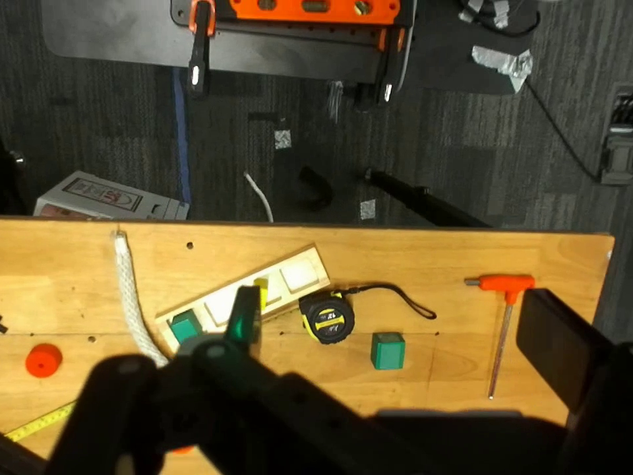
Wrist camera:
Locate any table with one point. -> (450, 376)
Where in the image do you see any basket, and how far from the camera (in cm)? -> not in the image
